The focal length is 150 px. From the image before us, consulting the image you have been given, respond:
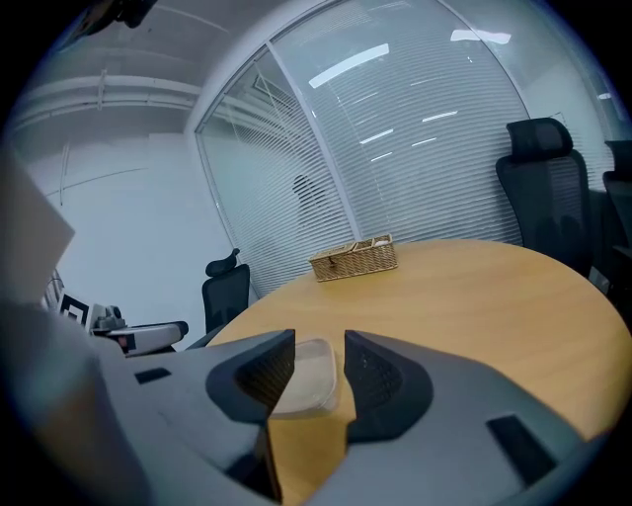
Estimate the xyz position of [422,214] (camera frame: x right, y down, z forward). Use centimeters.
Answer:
(49.0, -18.8, 60.4)

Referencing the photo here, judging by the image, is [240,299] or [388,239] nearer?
[388,239]

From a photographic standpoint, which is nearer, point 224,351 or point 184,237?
point 224,351

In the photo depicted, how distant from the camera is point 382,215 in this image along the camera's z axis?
69.1 centimetres

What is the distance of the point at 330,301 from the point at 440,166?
0.737 meters

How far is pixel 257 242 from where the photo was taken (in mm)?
1150

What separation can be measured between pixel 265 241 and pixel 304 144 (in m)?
0.717

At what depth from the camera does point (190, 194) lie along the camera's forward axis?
3.660 feet

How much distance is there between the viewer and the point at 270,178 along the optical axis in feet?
2.923

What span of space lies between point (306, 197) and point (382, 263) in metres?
0.580

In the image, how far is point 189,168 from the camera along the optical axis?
3.614ft

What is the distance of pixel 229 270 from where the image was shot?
101.8cm

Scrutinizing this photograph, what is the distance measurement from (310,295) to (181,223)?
138.2cm

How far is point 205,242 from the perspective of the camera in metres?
1.188

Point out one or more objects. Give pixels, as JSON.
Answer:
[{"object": "tray", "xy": [304, 379]}]

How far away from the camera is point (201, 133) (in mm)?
1052

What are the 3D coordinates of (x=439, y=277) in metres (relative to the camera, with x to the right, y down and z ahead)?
(0.311, 0.056, 0.315)

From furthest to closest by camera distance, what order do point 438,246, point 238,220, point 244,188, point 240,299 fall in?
1. point 238,220
2. point 244,188
3. point 240,299
4. point 438,246
